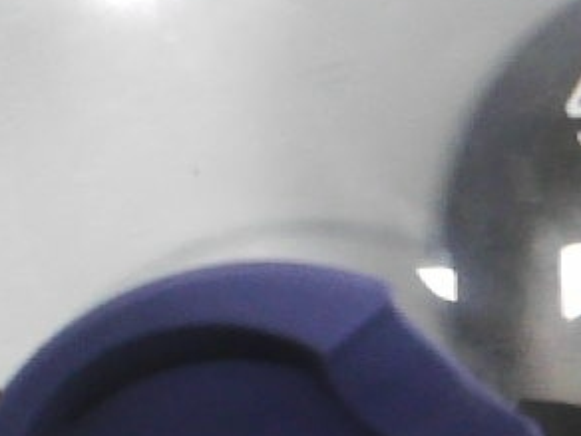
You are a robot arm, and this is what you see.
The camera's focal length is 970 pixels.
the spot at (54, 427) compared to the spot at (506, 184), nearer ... The spot at (54, 427).
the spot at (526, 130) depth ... 0.273 m.
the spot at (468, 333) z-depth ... 0.274 m.
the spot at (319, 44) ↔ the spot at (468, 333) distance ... 0.091 m.
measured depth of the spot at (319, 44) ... 0.276 m.
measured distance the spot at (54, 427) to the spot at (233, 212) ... 0.196 m.
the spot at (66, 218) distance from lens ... 0.274 m.
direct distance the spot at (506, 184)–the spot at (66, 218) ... 0.123 m.
